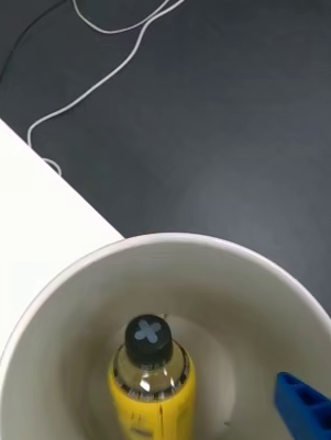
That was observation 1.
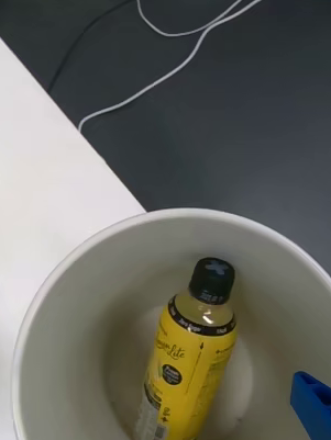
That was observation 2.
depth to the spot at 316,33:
1494 mm
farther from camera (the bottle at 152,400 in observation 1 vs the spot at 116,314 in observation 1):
The spot at 116,314 in observation 1
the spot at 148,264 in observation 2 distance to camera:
339 mm
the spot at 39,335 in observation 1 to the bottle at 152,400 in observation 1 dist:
92 mm
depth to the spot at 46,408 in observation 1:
303 mm
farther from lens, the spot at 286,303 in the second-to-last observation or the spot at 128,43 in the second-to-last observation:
The spot at 128,43 in the second-to-last observation
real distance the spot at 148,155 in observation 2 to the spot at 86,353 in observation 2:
1041 mm
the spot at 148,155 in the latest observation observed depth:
1362 mm
